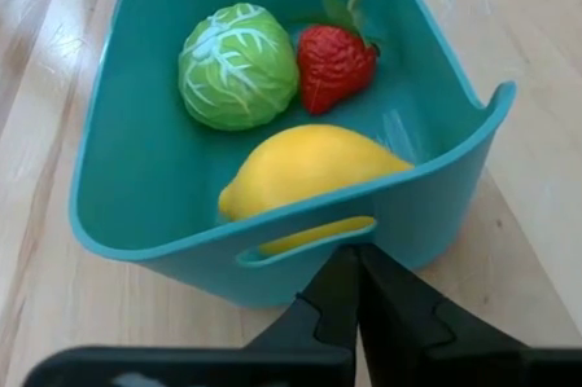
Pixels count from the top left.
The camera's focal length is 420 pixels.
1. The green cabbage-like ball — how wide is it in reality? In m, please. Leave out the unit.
0.047
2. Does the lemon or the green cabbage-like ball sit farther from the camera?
green cabbage-like ball
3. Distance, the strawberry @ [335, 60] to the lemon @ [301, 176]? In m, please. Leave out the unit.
0.063
